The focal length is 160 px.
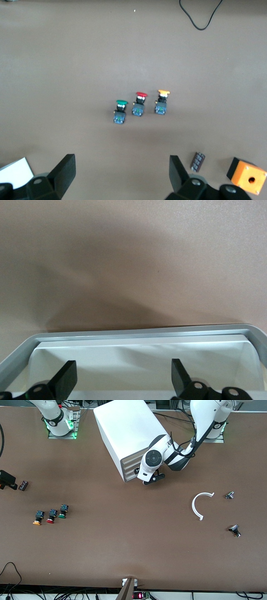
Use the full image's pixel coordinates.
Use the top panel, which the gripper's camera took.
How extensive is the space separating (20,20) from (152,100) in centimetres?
54.4

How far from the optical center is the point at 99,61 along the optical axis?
0.561 metres

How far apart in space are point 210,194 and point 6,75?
72.2cm

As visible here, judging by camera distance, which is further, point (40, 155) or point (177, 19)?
point (40, 155)

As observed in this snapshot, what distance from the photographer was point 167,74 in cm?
55.2

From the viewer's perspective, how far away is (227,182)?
0.575m

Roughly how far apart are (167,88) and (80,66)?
0.315 metres

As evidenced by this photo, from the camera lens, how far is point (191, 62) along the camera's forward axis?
0.544 m

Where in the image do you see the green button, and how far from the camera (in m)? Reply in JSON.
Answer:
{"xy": [119, 112], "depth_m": 0.545}

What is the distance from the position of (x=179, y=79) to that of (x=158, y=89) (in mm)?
79

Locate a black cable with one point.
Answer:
[201,29]

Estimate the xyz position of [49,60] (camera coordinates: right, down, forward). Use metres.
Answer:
(-0.303, -0.142, 0.570)

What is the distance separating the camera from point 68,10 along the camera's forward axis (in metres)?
0.550

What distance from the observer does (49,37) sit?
0.562 m

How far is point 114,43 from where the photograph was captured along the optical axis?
0.552 m

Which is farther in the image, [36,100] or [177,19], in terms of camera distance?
[36,100]

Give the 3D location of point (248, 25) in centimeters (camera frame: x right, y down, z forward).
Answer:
(37.4, -24.4, 52.3)

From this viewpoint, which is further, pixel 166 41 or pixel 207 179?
pixel 207 179

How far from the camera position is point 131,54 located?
0.552 meters
